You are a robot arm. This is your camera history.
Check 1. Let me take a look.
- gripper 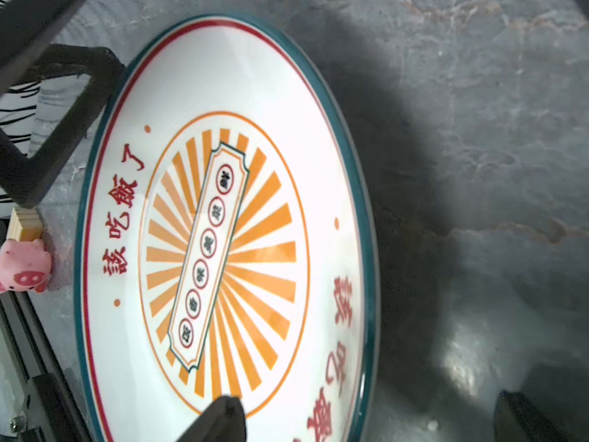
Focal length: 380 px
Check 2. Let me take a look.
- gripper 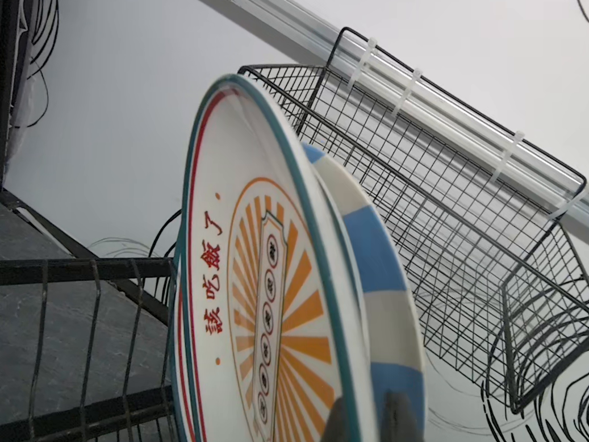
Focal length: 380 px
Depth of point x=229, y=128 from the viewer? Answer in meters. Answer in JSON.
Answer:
{"answer_m": 0.163}
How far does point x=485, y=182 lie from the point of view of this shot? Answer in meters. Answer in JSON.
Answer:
{"answer_m": 0.339}
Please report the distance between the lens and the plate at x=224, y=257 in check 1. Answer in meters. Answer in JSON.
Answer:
{"answer_m": 0.170}
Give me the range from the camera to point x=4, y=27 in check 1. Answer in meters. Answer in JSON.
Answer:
{"answer_m": 0.111}
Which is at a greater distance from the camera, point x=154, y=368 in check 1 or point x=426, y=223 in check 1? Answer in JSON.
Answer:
{"answer": "point x=154, y=368 in check 1"}
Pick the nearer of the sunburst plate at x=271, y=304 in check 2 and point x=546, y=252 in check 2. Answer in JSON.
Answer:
{"answer": "sunburst plate at x=271, y=304 in check 2"}
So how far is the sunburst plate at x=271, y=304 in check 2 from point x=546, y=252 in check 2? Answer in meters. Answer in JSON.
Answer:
{"answer_m": 0.339}
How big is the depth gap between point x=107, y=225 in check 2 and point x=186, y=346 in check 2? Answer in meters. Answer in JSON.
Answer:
{"answer_m": 0.406}
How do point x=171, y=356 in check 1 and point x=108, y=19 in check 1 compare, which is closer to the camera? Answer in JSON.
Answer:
{"answer": "point x=171, y=356 in check 1"}
